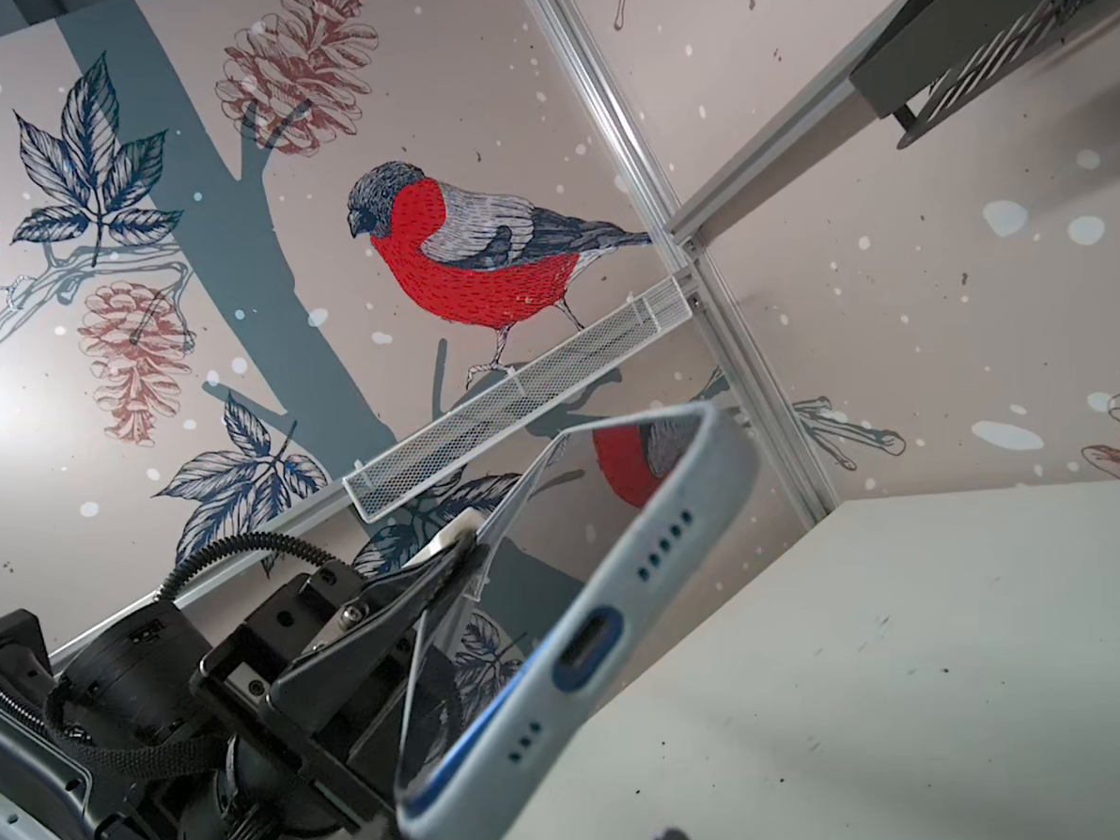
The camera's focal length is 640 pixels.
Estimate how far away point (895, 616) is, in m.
0.565
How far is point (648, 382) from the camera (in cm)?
86.0
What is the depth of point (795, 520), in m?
0.902
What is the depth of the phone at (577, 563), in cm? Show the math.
Actual size ≈ 7.0 cm
Opposite edges: (397, 810), (694, 403)
Size in pixels = √((694 − 397)² + (810 − 403)²) = 504 px
Distance from the camera = focal length × actual size / size in pixels = 640 × 7.0 / 504 = 8.9 cm
